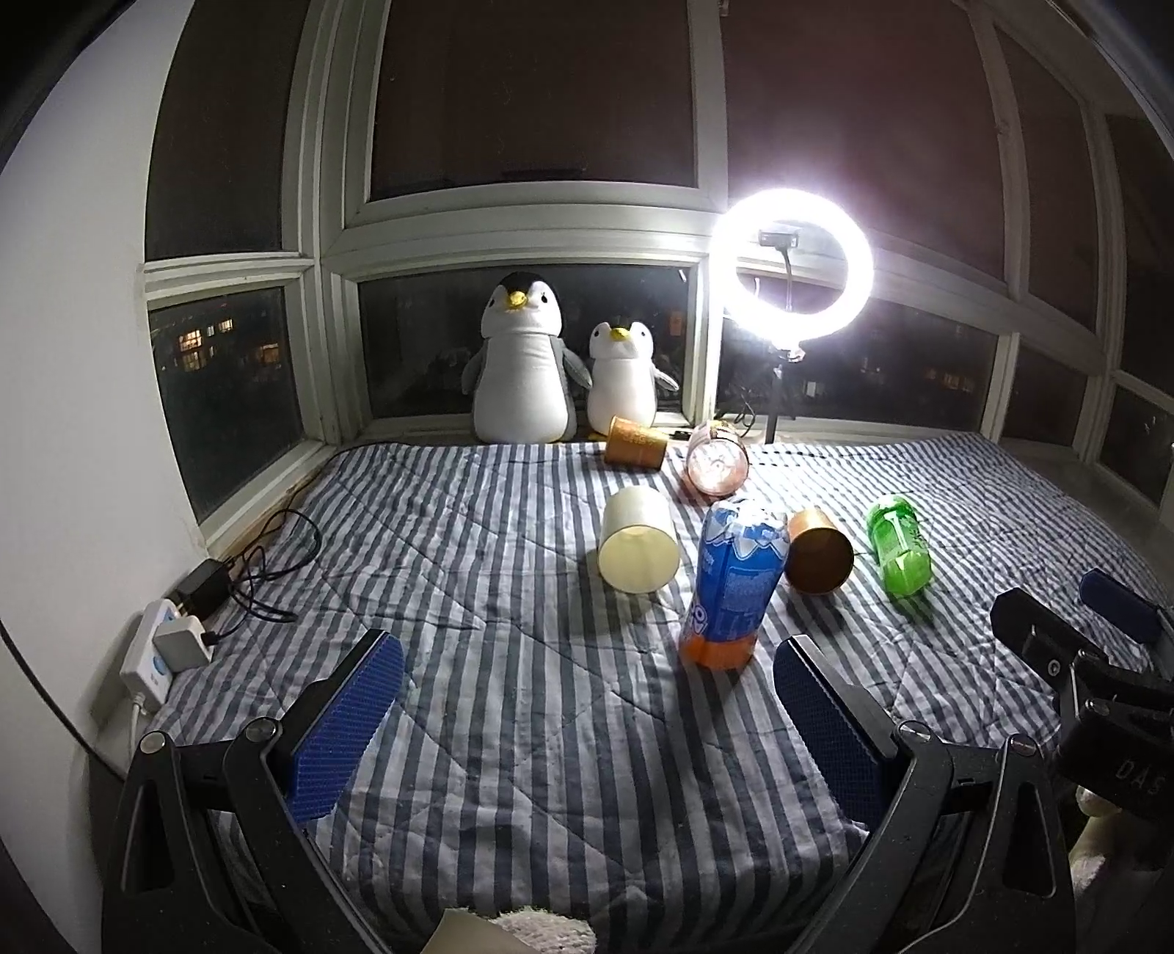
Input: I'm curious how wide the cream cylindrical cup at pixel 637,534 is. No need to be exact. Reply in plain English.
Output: My estimate is 0.07 m.
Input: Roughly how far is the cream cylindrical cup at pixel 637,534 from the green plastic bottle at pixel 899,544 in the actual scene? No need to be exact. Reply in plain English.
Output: ~0.28 m
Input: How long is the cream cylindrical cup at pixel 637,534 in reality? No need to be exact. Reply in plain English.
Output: Somewhere around 0.11 m.
